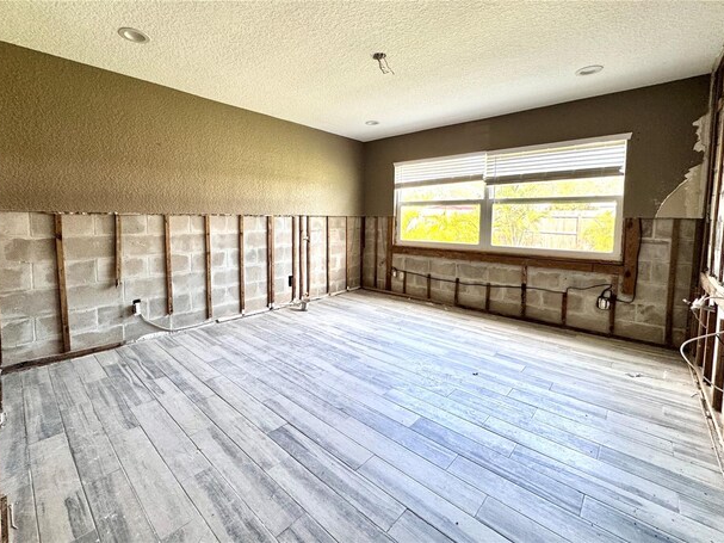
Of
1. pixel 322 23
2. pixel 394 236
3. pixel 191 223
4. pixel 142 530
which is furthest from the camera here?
pixel 394 236

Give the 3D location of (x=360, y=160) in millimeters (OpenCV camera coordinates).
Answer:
(-16, -1922, 6027)

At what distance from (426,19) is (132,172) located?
119 inches

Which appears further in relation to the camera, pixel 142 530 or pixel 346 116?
pixel 346 116

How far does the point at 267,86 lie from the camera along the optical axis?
354 centimetres

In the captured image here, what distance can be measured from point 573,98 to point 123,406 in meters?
5.04

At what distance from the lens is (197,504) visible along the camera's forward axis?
5.26ft

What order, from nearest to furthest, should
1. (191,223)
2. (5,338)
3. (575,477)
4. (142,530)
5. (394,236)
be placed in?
(142,530) → (575,477) → (5,338) → (191,223) → (394,236)

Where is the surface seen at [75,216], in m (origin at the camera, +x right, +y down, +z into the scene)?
(-2.57, -0.49, 3.17)

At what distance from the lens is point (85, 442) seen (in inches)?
80.0

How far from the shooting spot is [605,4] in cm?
217

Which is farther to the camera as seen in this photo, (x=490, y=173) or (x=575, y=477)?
(x=490, y=173)

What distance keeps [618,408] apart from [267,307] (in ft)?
13.0

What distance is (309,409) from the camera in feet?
7.76

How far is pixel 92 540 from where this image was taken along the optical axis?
1427 millimetres

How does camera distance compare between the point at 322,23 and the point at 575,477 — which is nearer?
the point at 575,477

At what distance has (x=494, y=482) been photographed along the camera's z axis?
1.74 meters

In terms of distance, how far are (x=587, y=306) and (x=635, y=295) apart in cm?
46

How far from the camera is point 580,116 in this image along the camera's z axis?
3809mm

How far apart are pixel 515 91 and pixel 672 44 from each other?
1.25 meters

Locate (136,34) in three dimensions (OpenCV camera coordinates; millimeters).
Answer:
(-1671, -1763, 2607)

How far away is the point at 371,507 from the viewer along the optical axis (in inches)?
62.4

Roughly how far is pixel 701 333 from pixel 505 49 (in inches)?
114
